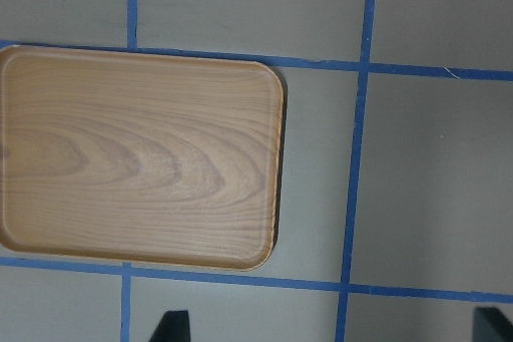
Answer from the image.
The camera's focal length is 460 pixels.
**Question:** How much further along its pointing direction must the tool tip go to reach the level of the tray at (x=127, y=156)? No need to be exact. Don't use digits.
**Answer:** Thirty-five centimetres.

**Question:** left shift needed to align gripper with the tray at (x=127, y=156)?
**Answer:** Yes.

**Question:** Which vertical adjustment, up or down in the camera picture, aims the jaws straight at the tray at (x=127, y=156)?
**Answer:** Up.

